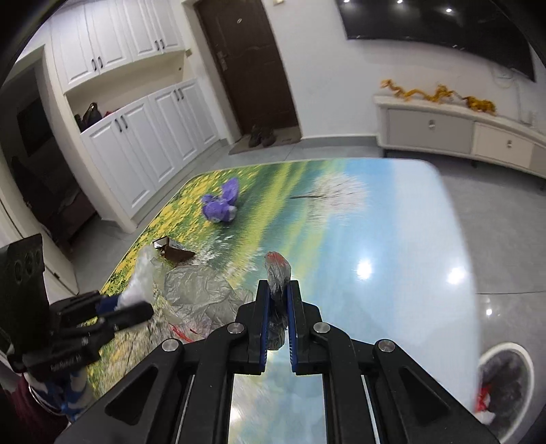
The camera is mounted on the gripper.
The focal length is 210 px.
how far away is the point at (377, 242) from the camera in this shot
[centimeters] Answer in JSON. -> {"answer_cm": 22.8}
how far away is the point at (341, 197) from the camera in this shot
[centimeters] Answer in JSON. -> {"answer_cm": 30.4}
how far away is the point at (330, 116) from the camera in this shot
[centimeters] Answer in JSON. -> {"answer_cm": 135.3}
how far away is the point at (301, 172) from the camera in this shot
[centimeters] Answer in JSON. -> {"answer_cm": 38.5}
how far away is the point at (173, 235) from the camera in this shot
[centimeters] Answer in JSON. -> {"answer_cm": 35.6}
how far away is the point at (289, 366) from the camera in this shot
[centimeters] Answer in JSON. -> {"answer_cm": 15.9}
